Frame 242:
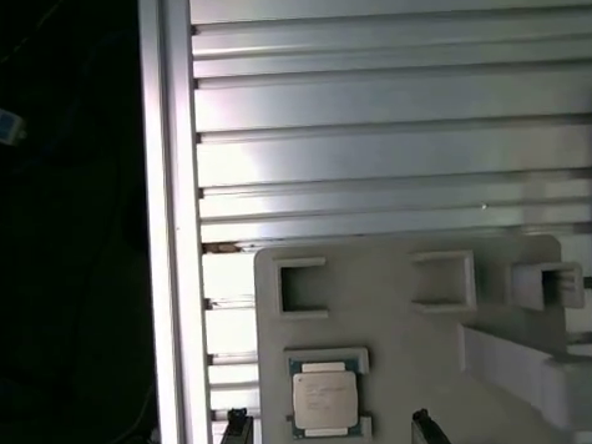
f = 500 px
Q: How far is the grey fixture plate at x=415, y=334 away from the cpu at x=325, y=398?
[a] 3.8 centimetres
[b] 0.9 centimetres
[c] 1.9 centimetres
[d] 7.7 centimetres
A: d
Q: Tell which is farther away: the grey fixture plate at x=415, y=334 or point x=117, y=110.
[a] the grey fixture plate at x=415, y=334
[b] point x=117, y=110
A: b
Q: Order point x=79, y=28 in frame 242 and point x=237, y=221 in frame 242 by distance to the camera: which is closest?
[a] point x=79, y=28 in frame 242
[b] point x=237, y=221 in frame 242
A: b
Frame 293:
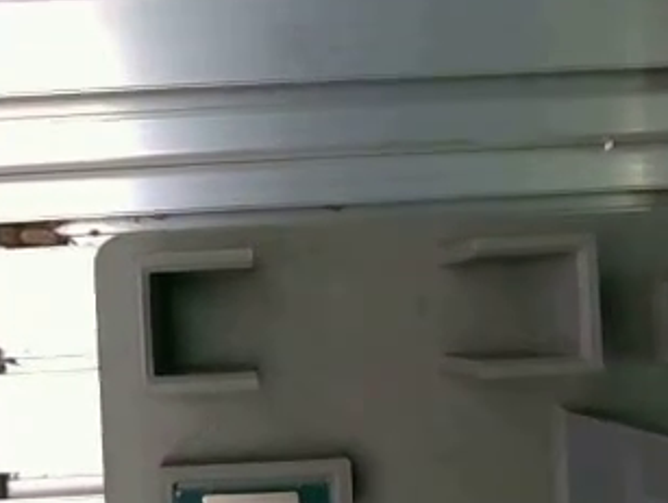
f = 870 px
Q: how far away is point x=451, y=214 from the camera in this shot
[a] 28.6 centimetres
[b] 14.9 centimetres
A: a
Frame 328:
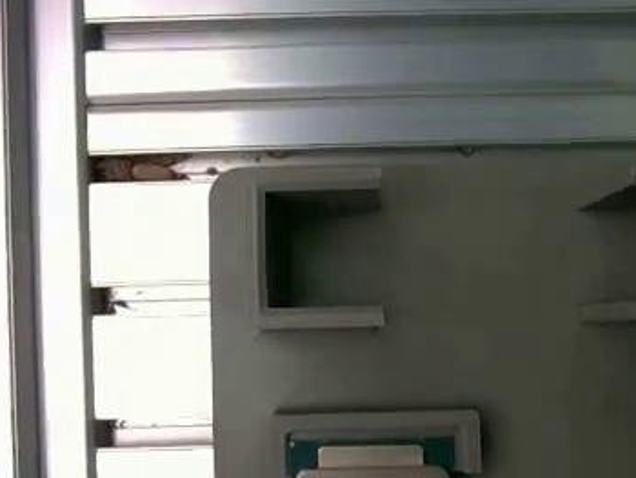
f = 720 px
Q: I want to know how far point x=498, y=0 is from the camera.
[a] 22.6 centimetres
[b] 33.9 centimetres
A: a
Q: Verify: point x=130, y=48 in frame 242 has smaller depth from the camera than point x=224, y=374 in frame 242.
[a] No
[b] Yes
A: a
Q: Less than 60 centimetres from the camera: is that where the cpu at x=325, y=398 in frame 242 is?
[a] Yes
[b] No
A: a
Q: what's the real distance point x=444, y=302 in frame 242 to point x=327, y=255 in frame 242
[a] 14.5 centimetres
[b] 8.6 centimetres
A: b
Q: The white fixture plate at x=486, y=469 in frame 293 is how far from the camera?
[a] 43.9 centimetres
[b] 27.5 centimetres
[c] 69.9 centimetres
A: b
